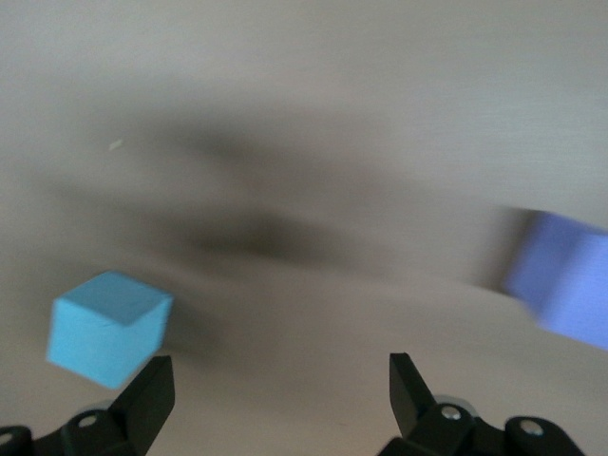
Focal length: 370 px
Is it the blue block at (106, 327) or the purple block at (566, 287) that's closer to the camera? That's the purple block.
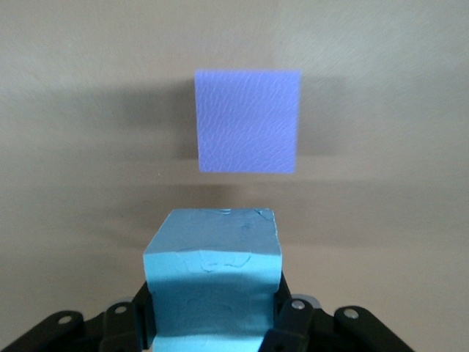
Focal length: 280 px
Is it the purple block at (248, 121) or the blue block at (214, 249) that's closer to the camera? That's the blue block.
